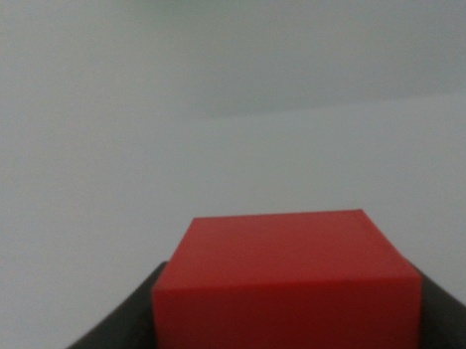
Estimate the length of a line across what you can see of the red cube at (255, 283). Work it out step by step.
True size ≈ 5.8 cm
Endpoints: (155, 283), (419, 283)
Size in the image = 419 − 155 = 264 px
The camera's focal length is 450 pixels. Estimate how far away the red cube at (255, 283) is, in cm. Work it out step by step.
Depth = focal length × true size ÷ size in the image = 450 × 5.8 ÷ 264 = 9.9 cm
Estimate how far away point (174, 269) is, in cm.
10.6
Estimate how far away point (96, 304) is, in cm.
22.9
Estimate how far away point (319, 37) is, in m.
0.227
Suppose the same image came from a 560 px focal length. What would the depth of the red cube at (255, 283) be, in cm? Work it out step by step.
Depth = focal length × true size ÷ size in the image = 560 × 5.8 ÷ 264 = 12.3 cm
